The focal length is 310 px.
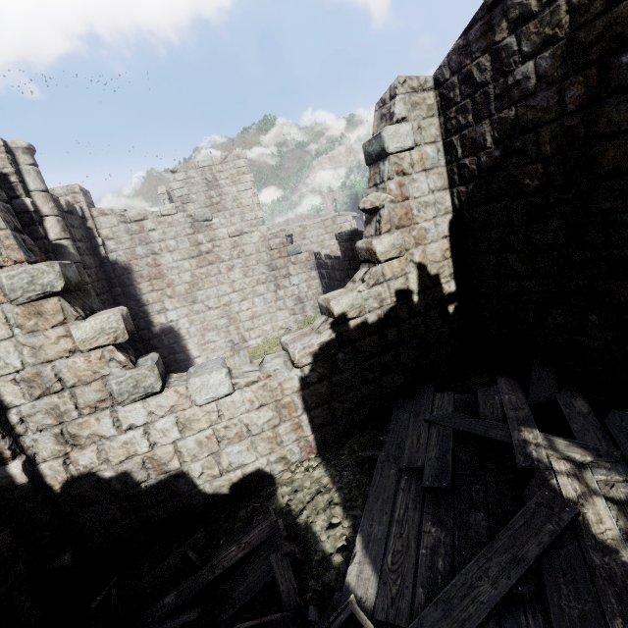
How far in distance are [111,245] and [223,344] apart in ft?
19.7

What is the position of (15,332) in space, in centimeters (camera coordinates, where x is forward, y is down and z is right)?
(441, 25, -419)

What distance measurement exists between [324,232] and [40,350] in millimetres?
17932

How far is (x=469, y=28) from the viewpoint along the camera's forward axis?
5.25 meters

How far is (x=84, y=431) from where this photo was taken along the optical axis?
482 centimetres

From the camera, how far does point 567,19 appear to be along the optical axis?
13.4ft

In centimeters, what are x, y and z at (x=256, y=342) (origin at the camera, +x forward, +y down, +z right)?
(1499, 138, -274)

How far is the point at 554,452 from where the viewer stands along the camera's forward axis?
4.28 metres

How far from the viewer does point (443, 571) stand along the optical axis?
3430 millimetres

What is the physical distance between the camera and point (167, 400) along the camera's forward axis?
17.0 ft

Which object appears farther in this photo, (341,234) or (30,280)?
(341,234)

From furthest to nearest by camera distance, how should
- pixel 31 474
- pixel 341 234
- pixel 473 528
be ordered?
pixel 341 234, pixel 31 474, pixel 473 528

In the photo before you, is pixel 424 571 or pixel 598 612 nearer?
pixel 598 612

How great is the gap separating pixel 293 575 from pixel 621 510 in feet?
12.5

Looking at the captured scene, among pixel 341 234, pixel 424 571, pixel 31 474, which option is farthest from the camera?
pixel 341 234

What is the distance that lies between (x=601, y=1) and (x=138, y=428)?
8512mm

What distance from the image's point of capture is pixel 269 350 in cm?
1355

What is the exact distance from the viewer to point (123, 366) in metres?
4.90

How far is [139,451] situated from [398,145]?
715cm

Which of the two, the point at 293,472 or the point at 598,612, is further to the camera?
the point at 293,472

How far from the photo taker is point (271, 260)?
14766mm

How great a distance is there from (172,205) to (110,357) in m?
10.1

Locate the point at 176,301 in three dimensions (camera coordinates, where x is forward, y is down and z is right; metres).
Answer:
(13.54, -0.53, -5.94)
